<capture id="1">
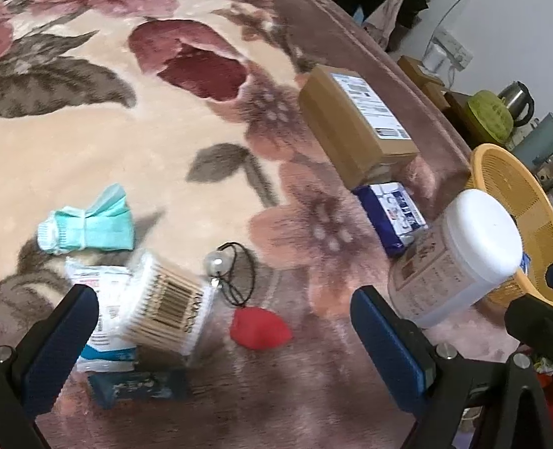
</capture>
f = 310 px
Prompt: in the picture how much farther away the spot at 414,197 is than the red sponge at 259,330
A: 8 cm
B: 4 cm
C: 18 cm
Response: C

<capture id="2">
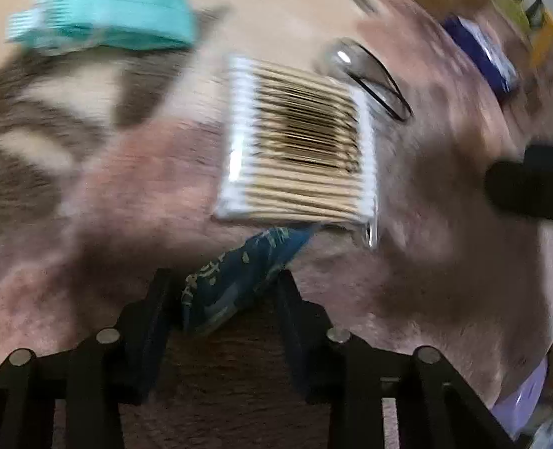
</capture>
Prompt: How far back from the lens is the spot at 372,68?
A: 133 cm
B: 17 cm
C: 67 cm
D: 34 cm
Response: B

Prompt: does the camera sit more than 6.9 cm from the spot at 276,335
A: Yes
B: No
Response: A

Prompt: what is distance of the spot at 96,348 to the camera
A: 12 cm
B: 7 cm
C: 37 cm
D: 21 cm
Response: B

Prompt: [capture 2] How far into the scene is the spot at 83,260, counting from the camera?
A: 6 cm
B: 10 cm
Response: B

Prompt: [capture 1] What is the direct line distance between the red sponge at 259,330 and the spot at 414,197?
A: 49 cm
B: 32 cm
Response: B

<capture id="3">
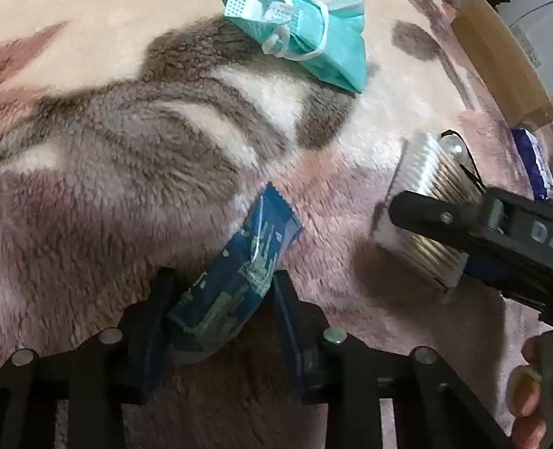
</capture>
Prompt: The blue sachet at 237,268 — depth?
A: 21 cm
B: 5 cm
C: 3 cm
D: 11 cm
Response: D

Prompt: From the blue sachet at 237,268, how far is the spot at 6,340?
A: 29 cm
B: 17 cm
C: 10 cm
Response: C

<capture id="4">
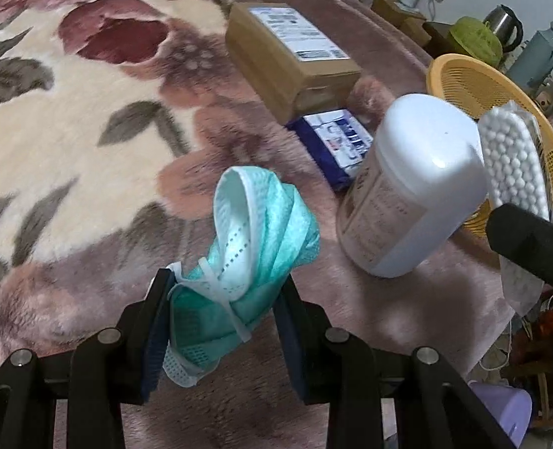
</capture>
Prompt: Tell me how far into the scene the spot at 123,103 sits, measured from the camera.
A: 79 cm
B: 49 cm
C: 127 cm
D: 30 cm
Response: D

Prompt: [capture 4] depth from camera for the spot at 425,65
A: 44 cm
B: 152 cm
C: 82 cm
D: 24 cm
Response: A

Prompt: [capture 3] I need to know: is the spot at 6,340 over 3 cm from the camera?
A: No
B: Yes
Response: B

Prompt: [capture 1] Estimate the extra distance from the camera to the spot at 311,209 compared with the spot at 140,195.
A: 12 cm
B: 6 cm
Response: B

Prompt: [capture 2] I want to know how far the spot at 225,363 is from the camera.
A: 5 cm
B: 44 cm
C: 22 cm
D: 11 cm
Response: D

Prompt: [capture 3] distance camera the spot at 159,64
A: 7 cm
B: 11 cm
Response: B

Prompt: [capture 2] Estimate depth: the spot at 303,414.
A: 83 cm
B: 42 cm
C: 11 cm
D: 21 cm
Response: C

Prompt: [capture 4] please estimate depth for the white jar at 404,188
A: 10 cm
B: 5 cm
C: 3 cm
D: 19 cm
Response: D

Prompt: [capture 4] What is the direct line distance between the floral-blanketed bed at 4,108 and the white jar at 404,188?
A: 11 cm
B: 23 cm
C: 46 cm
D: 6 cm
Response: C

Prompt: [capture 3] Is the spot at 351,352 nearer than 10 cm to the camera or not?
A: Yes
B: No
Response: A

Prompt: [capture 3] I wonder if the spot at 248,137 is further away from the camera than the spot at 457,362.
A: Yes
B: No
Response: B

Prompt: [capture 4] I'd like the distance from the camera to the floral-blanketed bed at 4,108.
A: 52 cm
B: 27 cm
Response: B

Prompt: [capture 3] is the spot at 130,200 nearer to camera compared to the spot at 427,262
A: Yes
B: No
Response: A

